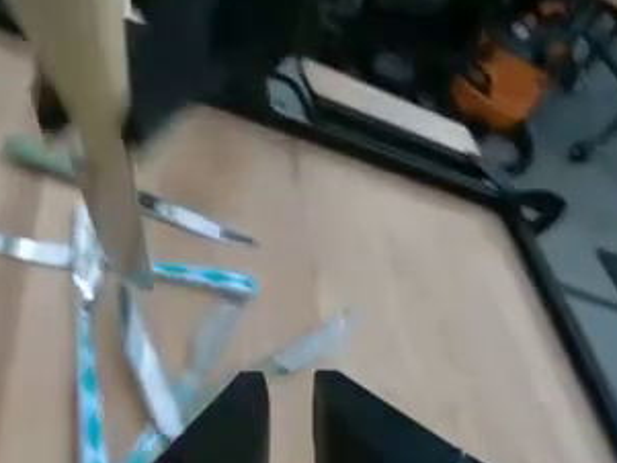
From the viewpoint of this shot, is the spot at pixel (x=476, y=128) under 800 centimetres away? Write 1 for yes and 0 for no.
1
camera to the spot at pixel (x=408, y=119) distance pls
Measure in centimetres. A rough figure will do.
Approximately 89 centimetres
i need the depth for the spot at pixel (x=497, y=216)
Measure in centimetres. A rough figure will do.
Approximately 84 centimetres
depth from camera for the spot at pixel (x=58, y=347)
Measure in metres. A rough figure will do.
Approximately 0.40 metres
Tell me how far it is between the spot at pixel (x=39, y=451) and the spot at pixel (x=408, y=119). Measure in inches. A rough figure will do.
Approximately 26 inches
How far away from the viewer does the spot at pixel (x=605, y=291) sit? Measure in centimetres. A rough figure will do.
Approximately 290 centimetres
